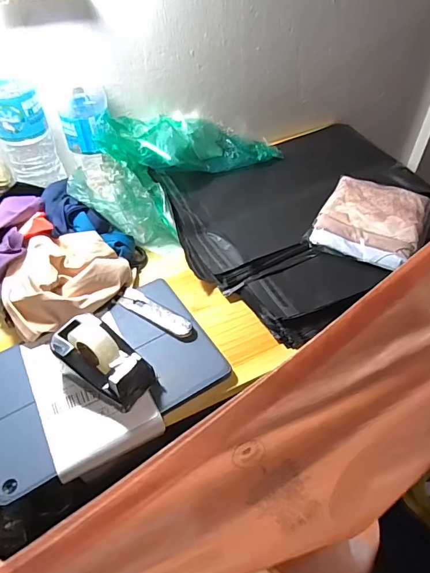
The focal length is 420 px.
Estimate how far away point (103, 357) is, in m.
0.385
